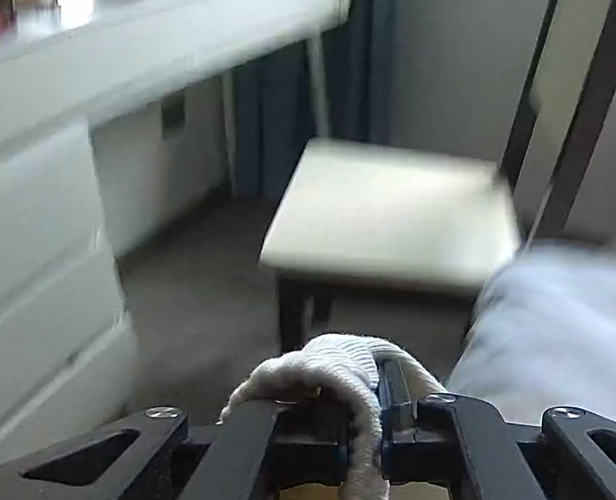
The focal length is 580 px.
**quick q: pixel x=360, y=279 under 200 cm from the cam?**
yes

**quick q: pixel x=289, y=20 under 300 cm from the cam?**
yes

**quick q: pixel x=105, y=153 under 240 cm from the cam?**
yes

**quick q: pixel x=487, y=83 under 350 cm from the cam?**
yes

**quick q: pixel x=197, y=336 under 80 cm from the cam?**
no

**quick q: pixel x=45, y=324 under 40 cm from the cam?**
no

